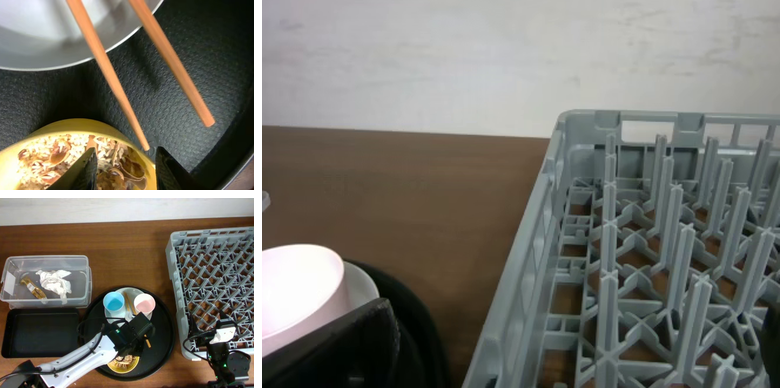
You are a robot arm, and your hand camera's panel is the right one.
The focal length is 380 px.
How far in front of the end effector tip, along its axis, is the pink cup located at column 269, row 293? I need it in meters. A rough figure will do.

0.10 m

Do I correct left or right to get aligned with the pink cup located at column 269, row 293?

left

